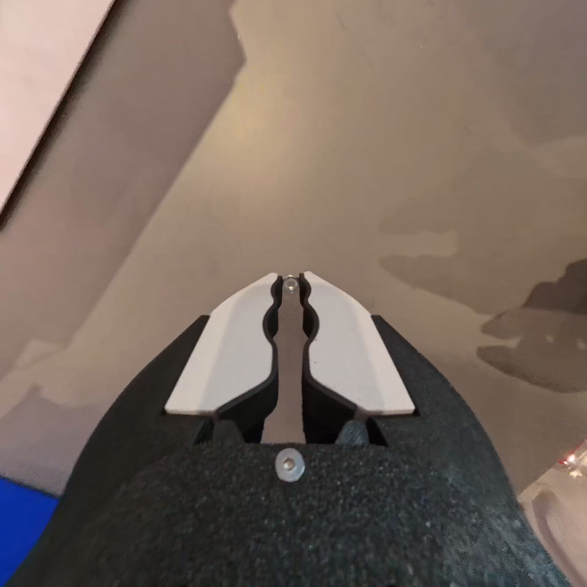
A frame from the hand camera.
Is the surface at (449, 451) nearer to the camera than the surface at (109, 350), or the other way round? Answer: the surface at (449, 451)
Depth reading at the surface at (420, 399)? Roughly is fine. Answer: 7 cm
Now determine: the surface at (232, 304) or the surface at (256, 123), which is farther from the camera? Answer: the surface at (256, 123)
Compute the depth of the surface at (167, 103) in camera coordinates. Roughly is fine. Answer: 14 cm
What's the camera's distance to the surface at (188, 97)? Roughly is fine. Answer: 14 cm
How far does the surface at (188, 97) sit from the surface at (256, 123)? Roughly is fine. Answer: 4 cm
